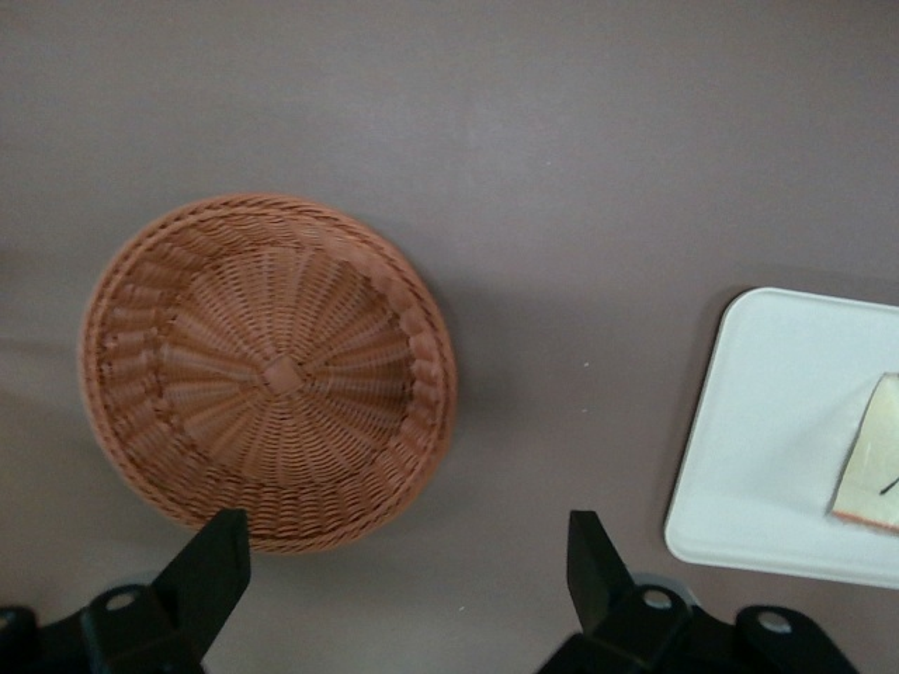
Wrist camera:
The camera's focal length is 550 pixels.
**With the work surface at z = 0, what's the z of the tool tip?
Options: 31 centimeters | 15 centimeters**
31 centimeters

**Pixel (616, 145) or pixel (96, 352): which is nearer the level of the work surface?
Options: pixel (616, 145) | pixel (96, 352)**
pixel (616, 145)

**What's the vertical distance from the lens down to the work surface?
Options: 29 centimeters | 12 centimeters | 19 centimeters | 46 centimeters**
46 centimeters

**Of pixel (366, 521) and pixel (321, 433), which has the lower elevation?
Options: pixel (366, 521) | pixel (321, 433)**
pixel (321, 433)

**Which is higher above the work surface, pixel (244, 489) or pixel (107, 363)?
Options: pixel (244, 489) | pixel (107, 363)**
pixel (107, 363)

